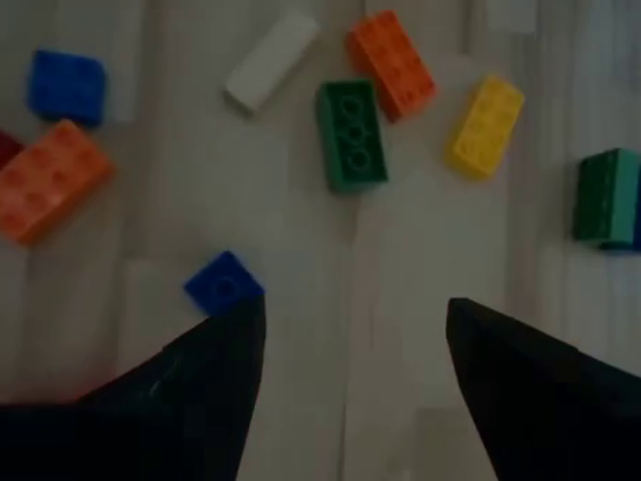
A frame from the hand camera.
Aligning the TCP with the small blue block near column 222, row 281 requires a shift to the left.
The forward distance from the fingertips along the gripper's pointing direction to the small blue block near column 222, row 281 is twelve centimetres.
